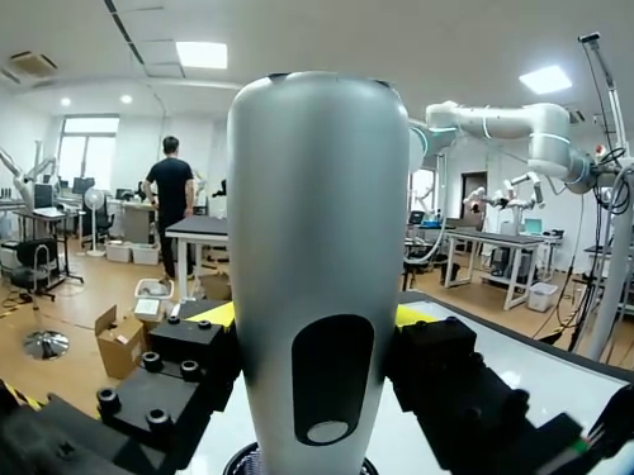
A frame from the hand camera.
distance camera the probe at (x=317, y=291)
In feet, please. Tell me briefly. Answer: I'd estimate 0.2 feet.
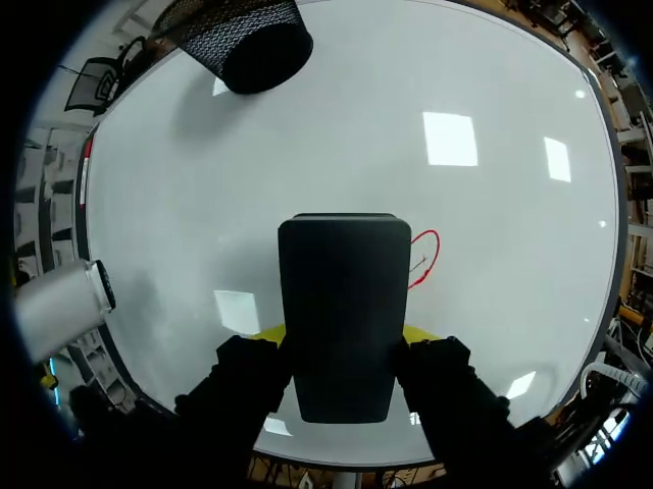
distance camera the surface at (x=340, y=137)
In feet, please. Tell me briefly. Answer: I'd estimate 0.4 feet.
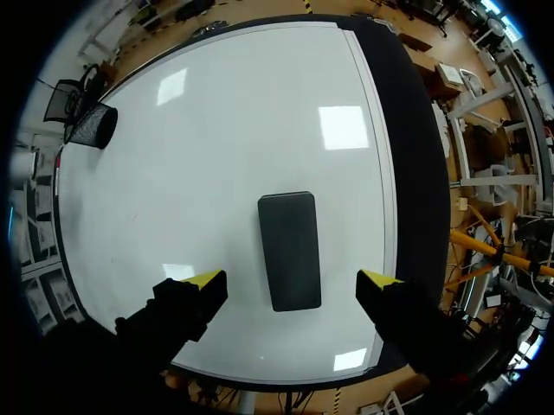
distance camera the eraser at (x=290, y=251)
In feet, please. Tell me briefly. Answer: I'd estimate 0.5 feet.
